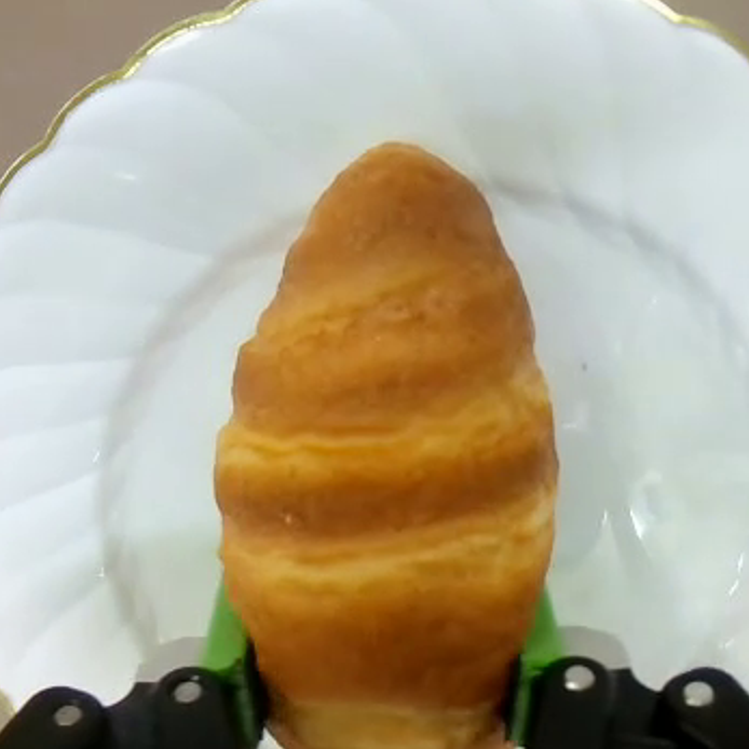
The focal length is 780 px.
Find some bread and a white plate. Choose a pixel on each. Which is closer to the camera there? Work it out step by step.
Bread: at (385, 456), depth ≈ 11.2 cm
White plate: at (737, 339), depth ≈ 13.6 cm
Depths: 11.2 < 13.6
Closer: bread
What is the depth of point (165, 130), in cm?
12.7
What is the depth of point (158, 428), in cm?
14.9
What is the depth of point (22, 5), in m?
0.133
